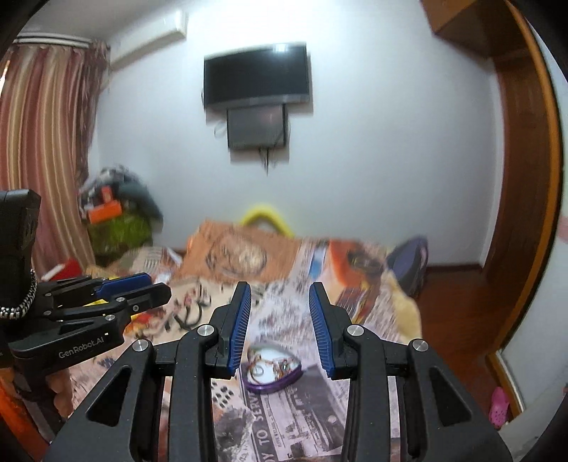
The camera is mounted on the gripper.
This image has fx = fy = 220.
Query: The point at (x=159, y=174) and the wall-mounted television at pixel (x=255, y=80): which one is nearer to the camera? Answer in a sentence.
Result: Between the point at (x=159, y=174) and the wall-mounted television at pixel (x=255, y=80), the lens is nearest to the wall-mounted television at pixel (x=255, y=80).
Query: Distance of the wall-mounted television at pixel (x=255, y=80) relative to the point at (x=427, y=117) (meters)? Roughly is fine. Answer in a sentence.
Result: In the real scene, the point at (x=427, y=117) and the wall-mounted television at pixel (x=255, y=80) are separated by 1.2 metres, point to point.
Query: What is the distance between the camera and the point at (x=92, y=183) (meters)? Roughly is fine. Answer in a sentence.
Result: In this image, the depth of the point at (x=92, y=183) is roughly 1.3 metres.
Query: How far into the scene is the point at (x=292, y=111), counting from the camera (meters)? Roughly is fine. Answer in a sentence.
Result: Relative to the camera, the point at (x=292, y=111) sits at a depth of 1.3 metres.
